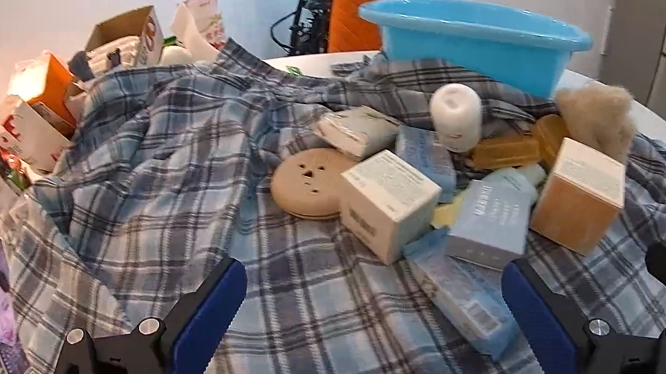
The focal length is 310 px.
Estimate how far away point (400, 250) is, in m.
0.20
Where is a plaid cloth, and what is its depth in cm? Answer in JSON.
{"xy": [324, 335], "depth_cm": 16.6}
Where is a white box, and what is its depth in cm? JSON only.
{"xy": [390, 201], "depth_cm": 18.4}
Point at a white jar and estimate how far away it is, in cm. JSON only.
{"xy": [457, 116], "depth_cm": 21.8}
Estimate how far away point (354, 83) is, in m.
0.35
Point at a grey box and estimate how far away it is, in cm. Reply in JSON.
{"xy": [491, 224], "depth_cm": 18.2}
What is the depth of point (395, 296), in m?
0.18
